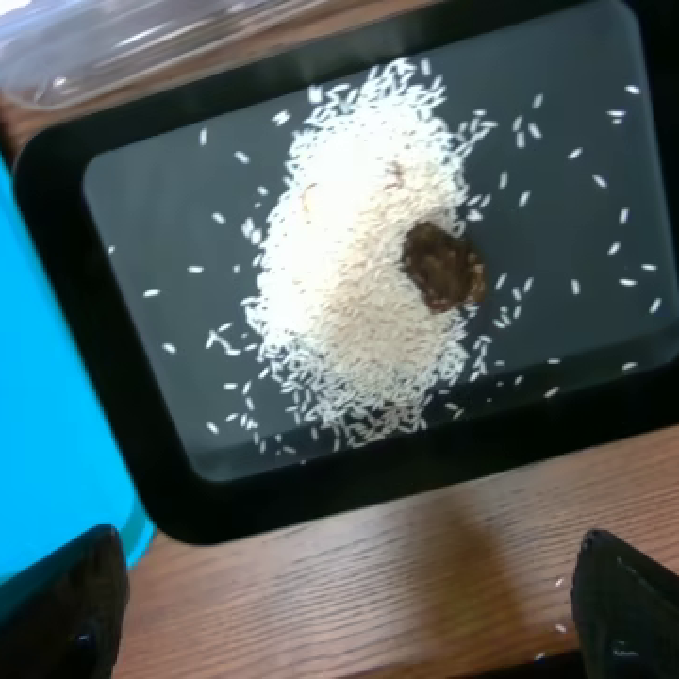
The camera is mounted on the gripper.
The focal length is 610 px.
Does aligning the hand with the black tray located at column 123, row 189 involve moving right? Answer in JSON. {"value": false}
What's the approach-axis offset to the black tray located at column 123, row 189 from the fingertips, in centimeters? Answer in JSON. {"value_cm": 20.0}
